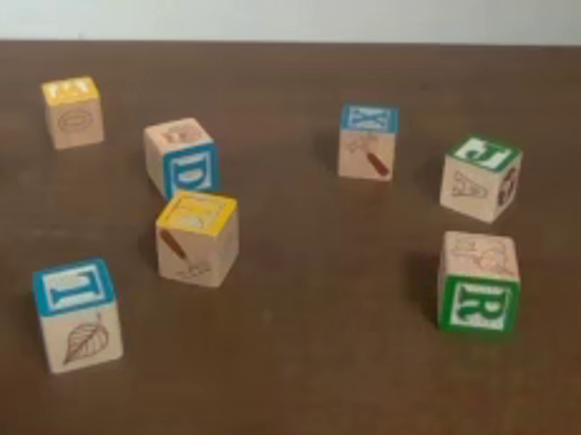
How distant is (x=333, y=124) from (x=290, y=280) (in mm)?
156

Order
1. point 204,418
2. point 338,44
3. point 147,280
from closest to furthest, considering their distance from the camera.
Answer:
point 204,418, point 147,280, point 338,44

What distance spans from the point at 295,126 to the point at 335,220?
0.330 ft

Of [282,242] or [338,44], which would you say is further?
[338,44]

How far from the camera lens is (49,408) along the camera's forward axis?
320 mm

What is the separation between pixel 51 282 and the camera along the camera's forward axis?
329 mm

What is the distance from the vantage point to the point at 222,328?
35.9 centimetres

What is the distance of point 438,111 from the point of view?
531 mm

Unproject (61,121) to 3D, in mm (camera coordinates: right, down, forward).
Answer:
(-135, -57, 473)

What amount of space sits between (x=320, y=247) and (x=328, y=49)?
0.813 feet

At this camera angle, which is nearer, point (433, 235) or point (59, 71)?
point (433, 235)

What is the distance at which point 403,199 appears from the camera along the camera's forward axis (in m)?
0.442

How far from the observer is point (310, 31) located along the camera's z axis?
0.618m

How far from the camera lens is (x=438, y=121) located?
0.518 m

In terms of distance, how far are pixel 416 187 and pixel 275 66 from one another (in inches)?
6.96

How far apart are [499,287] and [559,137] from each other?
0.197 m

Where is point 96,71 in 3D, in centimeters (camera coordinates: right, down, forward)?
(-13.8, -10.4, 57.0)

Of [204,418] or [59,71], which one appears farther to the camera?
[59,71]

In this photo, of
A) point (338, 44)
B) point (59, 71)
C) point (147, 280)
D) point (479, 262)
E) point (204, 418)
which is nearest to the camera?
point (204, 418)

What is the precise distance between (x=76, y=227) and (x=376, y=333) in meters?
0.163

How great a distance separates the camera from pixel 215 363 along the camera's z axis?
341 mm

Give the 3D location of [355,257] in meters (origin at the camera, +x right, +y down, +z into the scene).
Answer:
(0.031, 0.019, 0.402)

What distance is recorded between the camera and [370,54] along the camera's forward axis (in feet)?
1.976
